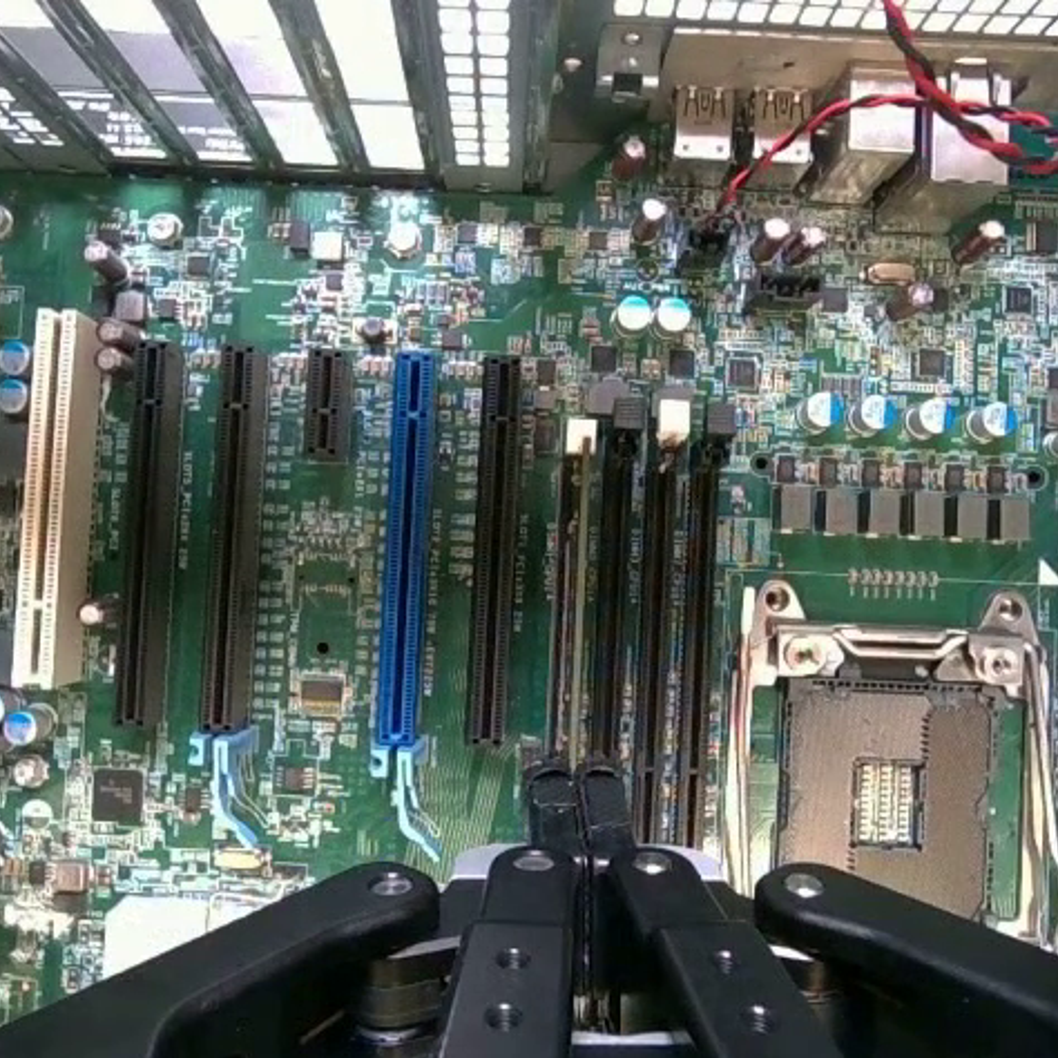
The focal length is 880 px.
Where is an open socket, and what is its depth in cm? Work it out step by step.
Location: (896, 795)
Opposite edges: (727, 757), (1053, 773)
Size in the image = sqrt((1053 - 727)^2 + (773 - 757)^2) = 326 px
Physical size ≈ 7.7 cm
Depth = focal length * physical size / size in the image = 880 * 7.7 / 326 = 20.8 cm
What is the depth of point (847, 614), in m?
0.210
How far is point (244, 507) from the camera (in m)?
0.206
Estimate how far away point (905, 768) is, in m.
0.208
